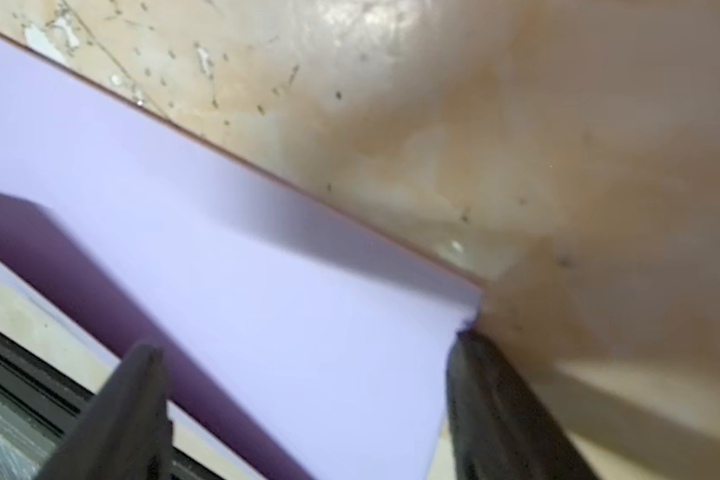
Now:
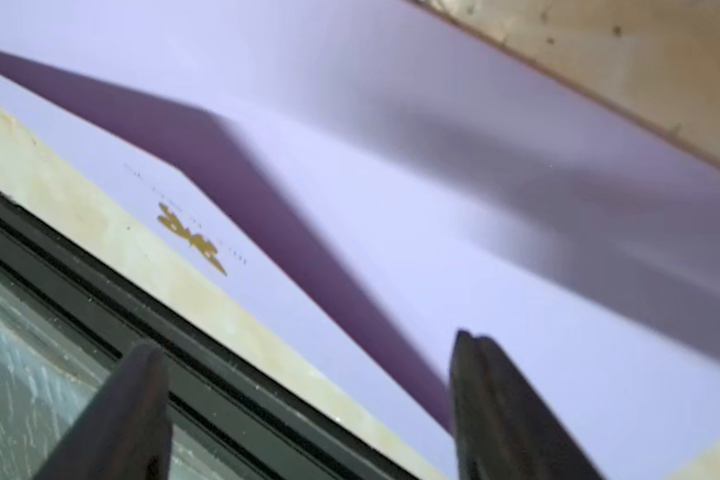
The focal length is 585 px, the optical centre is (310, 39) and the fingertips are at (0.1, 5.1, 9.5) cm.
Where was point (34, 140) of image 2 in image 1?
out of view
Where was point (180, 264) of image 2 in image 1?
[87, 353]
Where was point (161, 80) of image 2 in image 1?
out of view
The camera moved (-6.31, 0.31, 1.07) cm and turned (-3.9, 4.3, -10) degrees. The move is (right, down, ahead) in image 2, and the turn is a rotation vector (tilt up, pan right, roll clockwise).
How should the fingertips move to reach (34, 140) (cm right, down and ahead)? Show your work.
In image 1: out of view, so can't triangulate
Depth ≈ 20.7 cm
Right of the camera ≈ -9.8 cm
Down from the camera ≈ 3.3 cm
From the fingertips = (right, down, depth) - fingertips = (-9.8, 3.3, 20.7) - (0.1, 5.1, 9.5) = (-9.9, -1.8, 11.2) cm
Between the fingers? no
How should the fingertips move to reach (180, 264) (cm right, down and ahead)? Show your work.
In image 1: (87, 353)
Lens distortion: small
With the camera's turn undone = (87, 353) rotated by (3.9, -4.3, 10) degrees = (-5, 267)
Disparity in x = -5 - 180 = -185 px
Pixels from centre = -5 - 310 = -315 px
Depth = (focal length × move right - pixels from centre × move ahead) / disparity = (585 × (-6.31) - (-315) × 1.07) / (-185) = (-3691.35 - (-337.05)) / (-185) = -3354.3 / (-185) = 18.1 cm
Right of the camera ≈ -4.0 cm
Down from the camera ≈ 6.5 cm
From the fingertips = (right, down, depth) - fingertips = (-4.0, 6.5, 18.1) - (0.1, 5.1, 9.5) = (-4.1, 1.4, 8.6) cm
Between the fingers? no
